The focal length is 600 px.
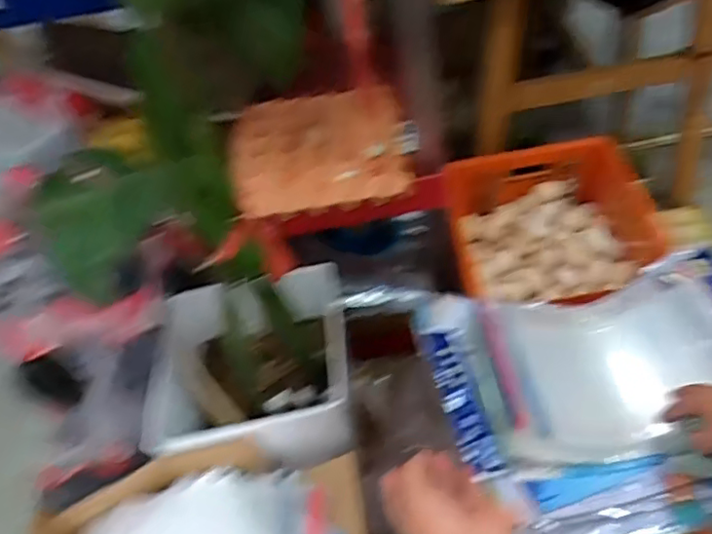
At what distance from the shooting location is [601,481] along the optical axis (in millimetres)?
625

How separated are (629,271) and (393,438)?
1.648ft

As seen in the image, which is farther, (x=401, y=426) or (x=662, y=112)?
(x=662, y=112)

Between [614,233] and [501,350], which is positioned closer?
[501,350]

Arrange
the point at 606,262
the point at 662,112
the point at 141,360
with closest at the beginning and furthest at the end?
the point at 141,360 < the point at 606,262 < the point at 662,112

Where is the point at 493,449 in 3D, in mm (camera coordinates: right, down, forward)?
(149, 197, 634)

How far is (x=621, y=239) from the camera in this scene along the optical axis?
1010 mm

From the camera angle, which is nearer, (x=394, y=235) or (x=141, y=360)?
(x=141, y=360)

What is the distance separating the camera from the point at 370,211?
941mm

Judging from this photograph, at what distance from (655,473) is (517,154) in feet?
2.008

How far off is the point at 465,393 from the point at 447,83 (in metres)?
1.022

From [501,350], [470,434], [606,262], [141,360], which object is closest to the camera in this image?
[470,434]

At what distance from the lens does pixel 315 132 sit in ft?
3.281

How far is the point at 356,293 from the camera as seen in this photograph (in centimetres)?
108.1

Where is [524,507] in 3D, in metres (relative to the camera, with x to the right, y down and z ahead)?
(0.177, 0.252, 0.613)

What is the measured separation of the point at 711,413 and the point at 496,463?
0.222m

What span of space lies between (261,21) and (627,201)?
71.8 centimetres

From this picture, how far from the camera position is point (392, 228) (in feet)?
4.037

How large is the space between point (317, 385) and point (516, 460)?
398mm

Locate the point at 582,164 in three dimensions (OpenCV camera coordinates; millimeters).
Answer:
(422, -191, 1074)

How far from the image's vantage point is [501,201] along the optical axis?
1100 mm

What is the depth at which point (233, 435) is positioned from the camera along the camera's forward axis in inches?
32.15

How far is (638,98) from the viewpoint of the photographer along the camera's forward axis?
1.319 metres
